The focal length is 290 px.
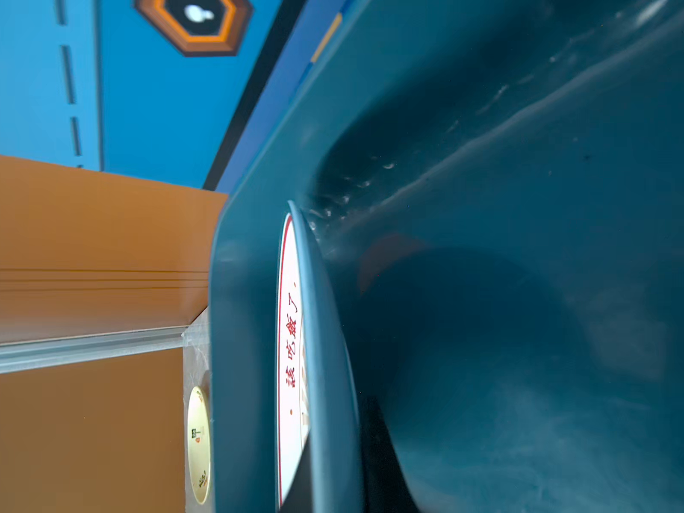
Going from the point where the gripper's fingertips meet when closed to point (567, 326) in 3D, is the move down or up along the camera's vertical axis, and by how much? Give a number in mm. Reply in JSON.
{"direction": "up", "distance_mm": 25}

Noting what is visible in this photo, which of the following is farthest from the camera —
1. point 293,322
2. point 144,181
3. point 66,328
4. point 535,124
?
point 66,328

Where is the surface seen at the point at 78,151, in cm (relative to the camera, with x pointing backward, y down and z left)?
(-18.4, -6.3, 16.7)

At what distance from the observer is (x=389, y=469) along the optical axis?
2.58 inches

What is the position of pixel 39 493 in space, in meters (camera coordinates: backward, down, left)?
(-0.539, 0.399, 0.544)

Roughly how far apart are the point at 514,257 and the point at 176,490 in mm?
825

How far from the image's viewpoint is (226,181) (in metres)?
0.237

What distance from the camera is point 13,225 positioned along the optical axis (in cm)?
24.1

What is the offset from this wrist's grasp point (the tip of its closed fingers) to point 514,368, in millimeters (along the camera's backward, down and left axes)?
(-15, -8, -65)

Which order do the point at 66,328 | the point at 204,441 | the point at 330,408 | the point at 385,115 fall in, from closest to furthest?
the point at 330,408 → the point at 385,115 → the point at 204,441 → the point at 66,328

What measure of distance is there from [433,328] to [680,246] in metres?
0.085

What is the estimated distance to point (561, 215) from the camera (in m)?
0.100

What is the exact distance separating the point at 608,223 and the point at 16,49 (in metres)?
0.244

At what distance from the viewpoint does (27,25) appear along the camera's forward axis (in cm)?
11.9

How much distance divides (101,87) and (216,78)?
0.057 m

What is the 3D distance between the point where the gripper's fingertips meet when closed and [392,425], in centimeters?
7.7

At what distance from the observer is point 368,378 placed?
17.5 centimetres

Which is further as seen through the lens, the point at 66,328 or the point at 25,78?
the point at 66,328

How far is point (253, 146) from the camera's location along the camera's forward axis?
20.7cm

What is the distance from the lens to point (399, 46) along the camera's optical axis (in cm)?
9.8

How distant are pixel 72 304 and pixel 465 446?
54.8 centimetres

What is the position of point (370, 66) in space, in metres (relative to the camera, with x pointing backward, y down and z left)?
(-0.103, -0.065, -0.010)

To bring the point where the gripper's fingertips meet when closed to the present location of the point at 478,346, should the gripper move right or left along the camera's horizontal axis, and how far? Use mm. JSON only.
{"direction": "right", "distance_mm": 57}

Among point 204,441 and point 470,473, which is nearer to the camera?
point 470,473

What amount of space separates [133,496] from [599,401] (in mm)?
826

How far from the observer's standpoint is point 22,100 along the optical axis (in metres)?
0.148
